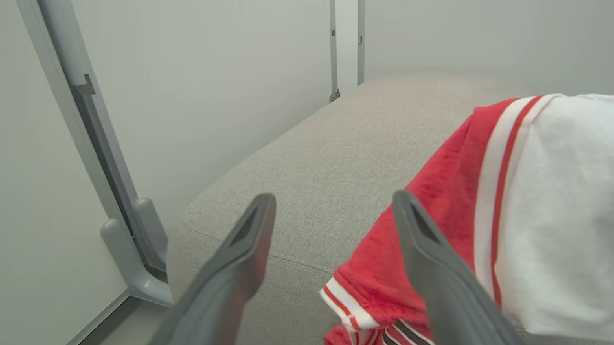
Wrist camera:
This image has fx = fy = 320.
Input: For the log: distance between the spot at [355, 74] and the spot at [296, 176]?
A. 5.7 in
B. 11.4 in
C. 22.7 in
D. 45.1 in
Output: D.
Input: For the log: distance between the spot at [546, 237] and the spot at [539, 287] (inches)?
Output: 0.9 in
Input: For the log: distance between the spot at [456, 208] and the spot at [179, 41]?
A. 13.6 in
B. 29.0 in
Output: B.
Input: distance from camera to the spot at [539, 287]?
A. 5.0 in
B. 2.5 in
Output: A.
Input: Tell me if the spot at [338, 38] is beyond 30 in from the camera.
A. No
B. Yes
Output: B.
